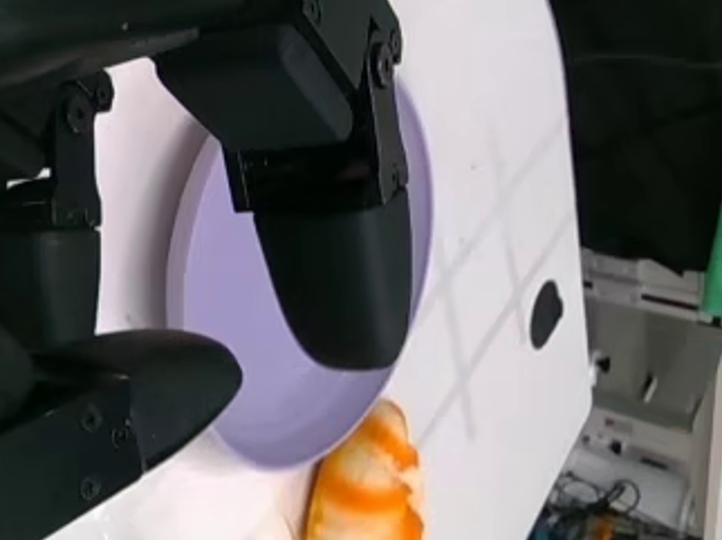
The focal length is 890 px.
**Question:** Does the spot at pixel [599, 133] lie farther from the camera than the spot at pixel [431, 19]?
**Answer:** yes

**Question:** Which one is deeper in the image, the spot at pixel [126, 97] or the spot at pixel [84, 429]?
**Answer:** Of the spot at pixel [84, 429] and the spot at pixel [126, 97], the one sitting further away is the spot at pixel [126, 97].

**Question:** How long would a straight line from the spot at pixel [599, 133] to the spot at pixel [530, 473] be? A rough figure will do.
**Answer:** The spot at pixel [530, 473] lies at a distance from the spot at pixel [599, 133] of about 0.42 meters.

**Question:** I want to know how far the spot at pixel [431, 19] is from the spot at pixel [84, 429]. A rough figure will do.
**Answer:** The real-world distance between the spot at pixel [431, 19] and the spot at pixel [84, 429] is approximately 0.45 meters.

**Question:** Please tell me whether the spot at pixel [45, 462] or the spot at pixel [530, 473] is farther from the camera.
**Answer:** Seen from the camera, of the spot at pixel [45, 462] and the spot at pixel [530, 473] the further one is the spot at pixel [530, 473].

